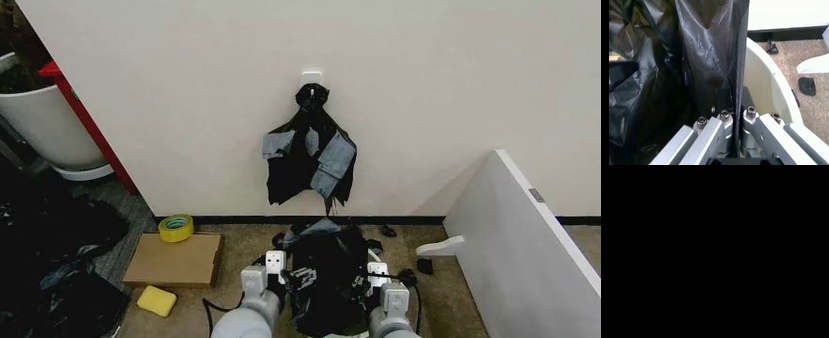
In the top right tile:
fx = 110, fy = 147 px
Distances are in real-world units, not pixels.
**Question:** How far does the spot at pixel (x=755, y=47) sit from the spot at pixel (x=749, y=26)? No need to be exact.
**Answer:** About 293 mm

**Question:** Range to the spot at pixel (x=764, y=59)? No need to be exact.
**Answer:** About 180 mm

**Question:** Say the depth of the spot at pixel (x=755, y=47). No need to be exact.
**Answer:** About 191 mm

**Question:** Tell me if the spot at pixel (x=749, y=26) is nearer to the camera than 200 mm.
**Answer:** No

